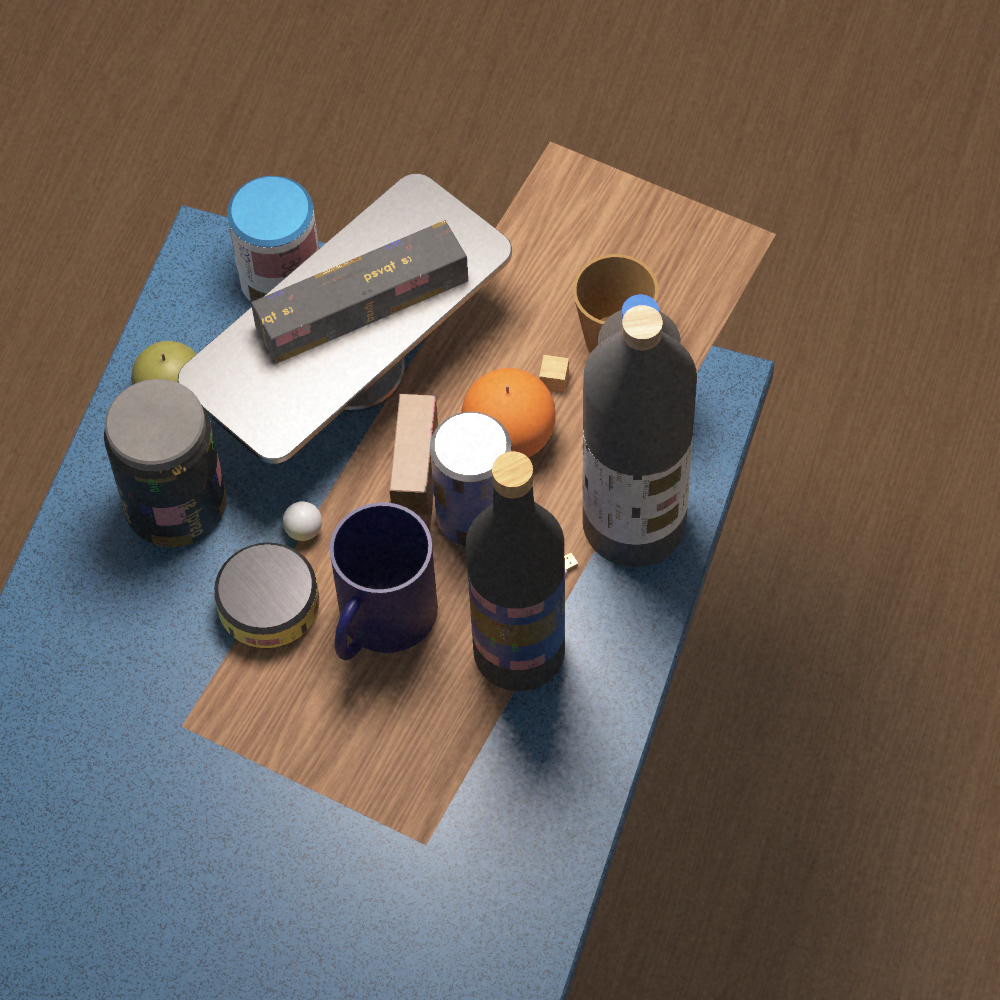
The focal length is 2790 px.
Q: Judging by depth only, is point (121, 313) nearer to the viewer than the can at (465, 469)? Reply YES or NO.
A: NO.
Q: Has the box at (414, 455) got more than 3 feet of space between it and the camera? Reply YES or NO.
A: YES.
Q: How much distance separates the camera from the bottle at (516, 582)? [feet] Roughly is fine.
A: 7 feet.
